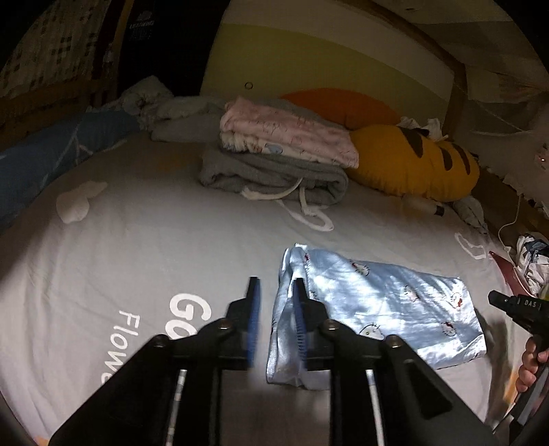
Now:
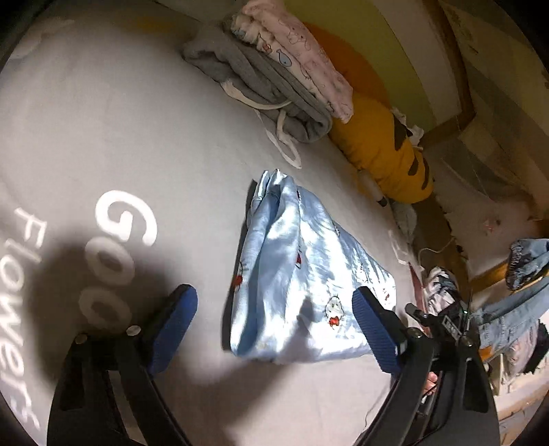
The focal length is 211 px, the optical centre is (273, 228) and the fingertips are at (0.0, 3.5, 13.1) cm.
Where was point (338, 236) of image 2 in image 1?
[366, 273]
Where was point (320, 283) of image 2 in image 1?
[347, 318]
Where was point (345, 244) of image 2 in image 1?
[375, 276]
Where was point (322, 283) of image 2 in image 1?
[349, 318]
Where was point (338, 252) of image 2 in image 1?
[365, 287]
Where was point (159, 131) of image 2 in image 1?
[201, 249]
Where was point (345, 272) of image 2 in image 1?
[377, 301]
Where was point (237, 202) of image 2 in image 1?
[272, 279]
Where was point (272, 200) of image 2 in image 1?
[289, 269]
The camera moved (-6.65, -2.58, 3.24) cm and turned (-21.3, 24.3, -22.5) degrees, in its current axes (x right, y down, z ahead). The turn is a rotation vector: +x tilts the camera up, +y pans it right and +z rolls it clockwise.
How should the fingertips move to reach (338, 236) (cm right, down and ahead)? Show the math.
Match in image 1: (366, 273)
Lens distortion: small
With the camera's turn undone = (366, 273) rotated by (21.3, -24.3, 22.5) degrees = (264, 206)
Shift in x = 264 − 338 = -74 px
Pixels from centre = 264 − 273 = -9 px
Depth = (focal length × move right − pixels from centre × move ahead) ÷ shift = (211 × (-6.65) − (-9) × 3.24) ÷ (-74) = (-1403.15 − (-29.16)) ÷ (-74) = -1373.99 ÷ (-74) = 18.6 cm
Right of the camera ≈ 6.0 cm
Down from the camera ≈ 0.7 cm
Offset = (right, down, depth) − fingertips = (6.0, 0.7, 18.6) − (0.0, 3.5, 13.1) = (6.0, -2.8, 5.5) cm
Would the fingertips close on that exact spot? no
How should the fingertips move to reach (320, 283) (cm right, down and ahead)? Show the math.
Match in image 1: (347, 318)
Lens distortion: large, but it has little effect on this depth
With the camera's turn undone = (347, 318) rotated by (21.3, -24.3, 22.5) degrees = (233, 236)
Shift in x = 233 − 320 = -87 px
Pixels from centre = 233 − 273 = -40 px
Depth = (focal length × move right − pixels from centre × move ahead) ÷ shift = (211 × (-6.65) − (-40) × 3.24) ÷ (-87) = (-1403.15 − (-129.6)) ÷ (-87) = -1273.55 ÷ (-87) = 14.6 cm
Right of the camera ≈ 3.4 cm
Down from the camera ≈ 4.0 cm
Offset = (right, down, depth) − fingertips = (3.4, 4.0, 14.6) − (0.0, 3.5, 13.1) = (3.4, 0.5, 1.5) cm
Would the fingertips close on that exact spot? maybe
